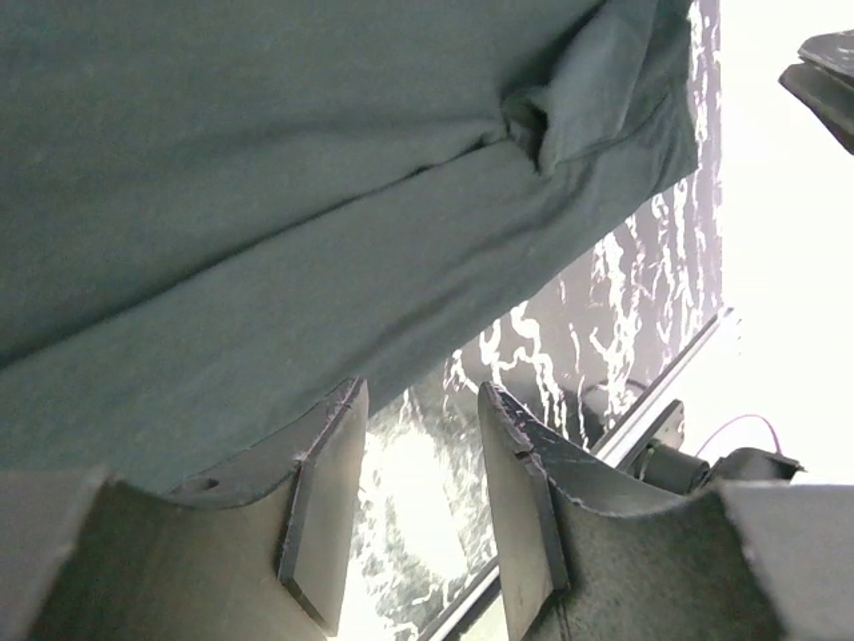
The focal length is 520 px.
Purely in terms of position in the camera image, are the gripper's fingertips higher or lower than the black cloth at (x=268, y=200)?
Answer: Lower
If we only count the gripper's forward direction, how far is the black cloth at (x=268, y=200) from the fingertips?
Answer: 130mm
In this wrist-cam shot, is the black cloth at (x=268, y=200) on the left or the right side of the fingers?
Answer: Left
